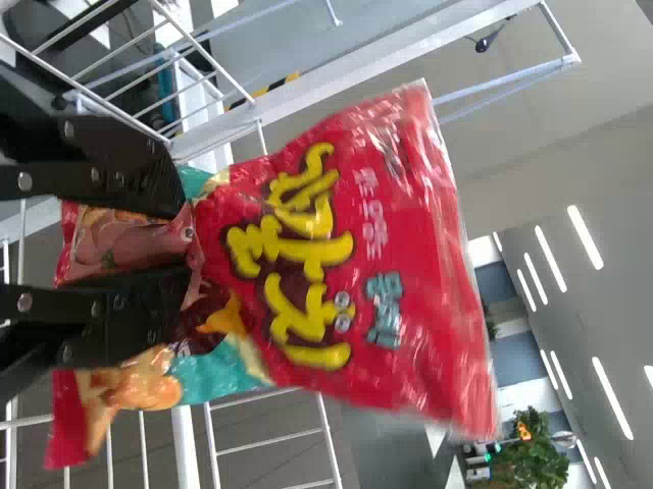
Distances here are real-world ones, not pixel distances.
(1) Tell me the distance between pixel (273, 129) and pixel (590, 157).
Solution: 1.1 m
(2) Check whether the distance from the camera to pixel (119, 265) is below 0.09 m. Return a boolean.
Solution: False
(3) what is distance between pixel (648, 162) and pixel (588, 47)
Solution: 0.6 m
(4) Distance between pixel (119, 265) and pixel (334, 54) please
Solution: 1.6 m
